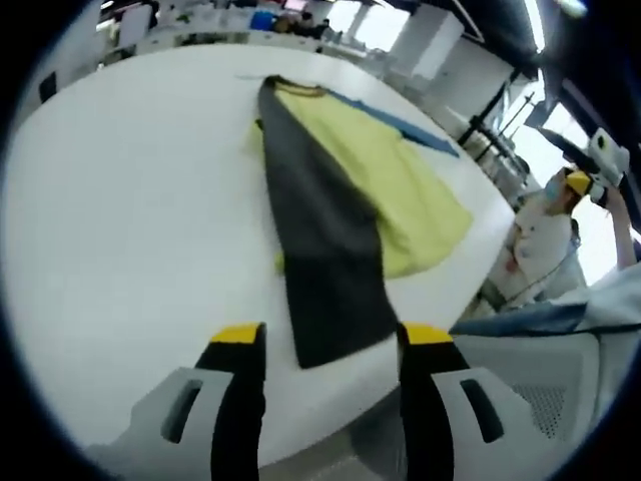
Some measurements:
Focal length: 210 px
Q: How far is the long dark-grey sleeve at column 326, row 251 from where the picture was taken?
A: 0.161 m
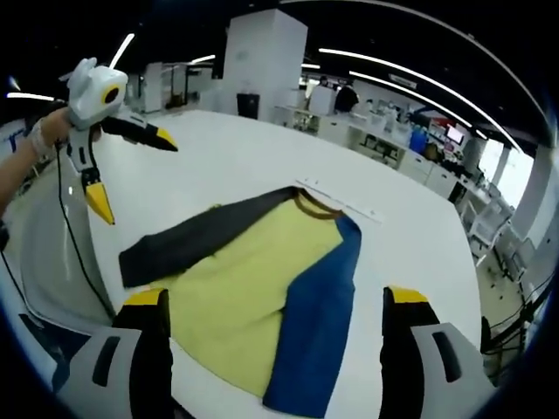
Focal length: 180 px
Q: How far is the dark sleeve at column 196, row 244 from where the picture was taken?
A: 0.304 m
